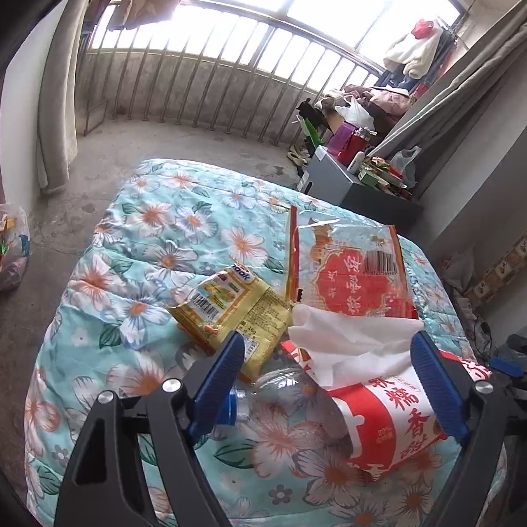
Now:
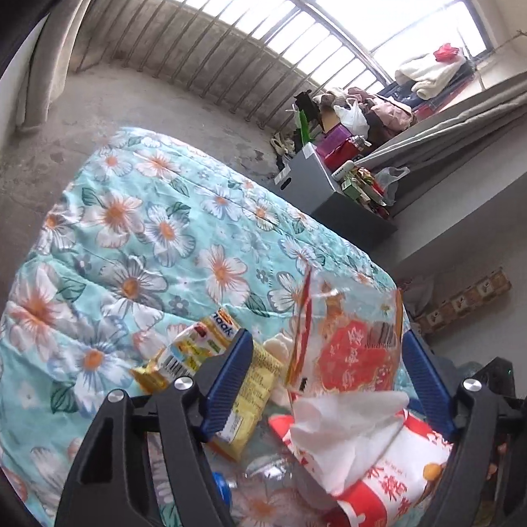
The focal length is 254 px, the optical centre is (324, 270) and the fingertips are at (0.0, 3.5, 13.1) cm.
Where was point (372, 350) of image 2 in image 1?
[372, 276]
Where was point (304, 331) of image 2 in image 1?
[294, 251]
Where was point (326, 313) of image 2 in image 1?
[315, 241]
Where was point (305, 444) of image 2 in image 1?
[302, 343]
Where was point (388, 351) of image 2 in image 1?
[391, 279]
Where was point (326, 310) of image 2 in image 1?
[315, 239]
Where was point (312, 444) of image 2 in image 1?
[309, 343]
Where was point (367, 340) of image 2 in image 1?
[365, 267]
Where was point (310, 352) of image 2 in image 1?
[307, 274]
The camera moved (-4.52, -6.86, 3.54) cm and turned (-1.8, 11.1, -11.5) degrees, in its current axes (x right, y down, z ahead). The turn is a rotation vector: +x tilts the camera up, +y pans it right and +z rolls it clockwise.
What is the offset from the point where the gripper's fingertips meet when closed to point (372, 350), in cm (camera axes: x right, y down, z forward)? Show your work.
Match in image 1: (372, 276)
Lens distortion: small
Corrected for the turn = (372, 276) rotated by (1.8, -11.1, 11.5) degrees = (321, 272)
Disparity in y = 272 - 350 = -78 px
Pixels from centre = 272 - 270 = 2 px
Depth = (focal length * move down - pixels from centre * move ahead) / disparity = (254 * (-6.86) - 2 * 3.54) / (-78) = (-1742.44 - 7.08) / (-78) = -1749.52 / (-78) = 22.4 cm
Right of the camera: about 4.5 cm
Down from the camera: about 7.4 cm
From the fingertips = (right, down, depth) - fingertips = (4.5, 7.4, 22.4) - (0.0, 3.5, 13.1) = (4.5, 3.9, 9.3) cm
Between the fingers? no
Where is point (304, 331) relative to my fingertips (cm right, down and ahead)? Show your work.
Match in image 1: (294, 251)
Lens distortion: small
Corrected for the turn = (294, 251) rotated by (1.8, -11.1, 11.5) degrees = (248, 231)
Disparity in y = 231 - 331 = -100 px
Pixels from centre = 231 - 270 = -39 px
Depth = (focal length * move down - pixels from centre * move ahead) / disparity = (254 * (-6.86) - (-39) * 3.54) / (-100) = (-1742.44 - (-138.06)) / (-100) = -1604.38 / (-100) = 16.0 cm
Right of the camera: about -1.3 cm
Down from the camera: about 4.0 cm
From the fingertips = (right, down, depth) - fingertips = (-1.3, 4.0, 16.0) - (0.0, 3.5, 13.1) = (-1.3, 0.5, 2.9) cm
Between the fingers? no
